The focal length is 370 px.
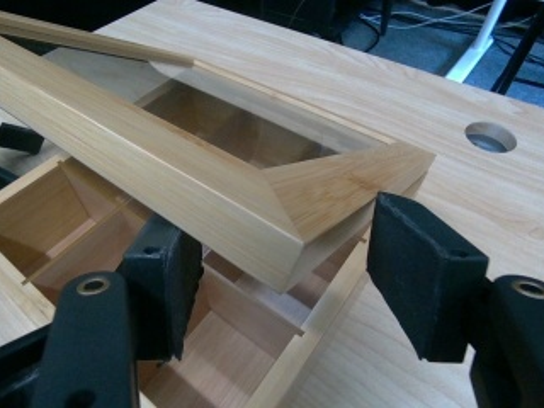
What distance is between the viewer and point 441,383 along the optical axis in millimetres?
244

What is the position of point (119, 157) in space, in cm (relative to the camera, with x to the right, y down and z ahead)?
(-3.9, -1.2, 9.2)

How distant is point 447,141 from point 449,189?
6.9 centimetres

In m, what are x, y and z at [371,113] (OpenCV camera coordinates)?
(0.112, -0.103, 0.425)

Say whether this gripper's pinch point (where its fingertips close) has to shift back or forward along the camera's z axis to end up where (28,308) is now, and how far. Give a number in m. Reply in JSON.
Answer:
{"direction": "forward", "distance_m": 0.079}

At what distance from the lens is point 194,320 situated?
0.250m

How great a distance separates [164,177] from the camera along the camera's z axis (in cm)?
8.6

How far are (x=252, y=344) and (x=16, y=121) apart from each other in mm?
371

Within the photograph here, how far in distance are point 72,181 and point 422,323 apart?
0.887 ft

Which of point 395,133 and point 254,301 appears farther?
point 395,133

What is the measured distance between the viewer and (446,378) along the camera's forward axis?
0.806ft

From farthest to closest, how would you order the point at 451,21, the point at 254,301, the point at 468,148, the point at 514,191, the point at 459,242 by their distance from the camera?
1. the point at 451,21
2. the point at 468,148
3. the point at 514,191
4. the point at 254,301
5. the point at 459,242

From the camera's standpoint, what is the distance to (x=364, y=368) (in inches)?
9.78

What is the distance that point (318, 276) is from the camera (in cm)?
28.1

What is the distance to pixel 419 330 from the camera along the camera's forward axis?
0.262ft

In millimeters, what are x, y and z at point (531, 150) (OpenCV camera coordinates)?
(261, -54, 388)

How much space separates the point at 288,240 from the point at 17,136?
1.237 feet

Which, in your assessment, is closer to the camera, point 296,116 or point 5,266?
point 5,266

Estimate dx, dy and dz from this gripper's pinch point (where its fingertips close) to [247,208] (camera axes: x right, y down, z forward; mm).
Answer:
(-7, -6, -34)

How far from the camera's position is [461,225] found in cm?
32.6

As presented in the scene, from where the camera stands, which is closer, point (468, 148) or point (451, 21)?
point (468, 148)

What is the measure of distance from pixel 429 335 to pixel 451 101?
0.429 m

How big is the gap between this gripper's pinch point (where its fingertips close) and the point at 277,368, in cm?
9.5

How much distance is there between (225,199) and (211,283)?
0.150 m

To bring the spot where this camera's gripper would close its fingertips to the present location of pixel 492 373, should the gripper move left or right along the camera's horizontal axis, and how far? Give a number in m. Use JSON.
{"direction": "right", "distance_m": 0.037}

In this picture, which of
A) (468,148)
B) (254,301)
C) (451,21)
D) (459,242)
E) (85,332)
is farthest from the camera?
(451,21)

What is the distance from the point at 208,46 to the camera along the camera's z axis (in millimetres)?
515
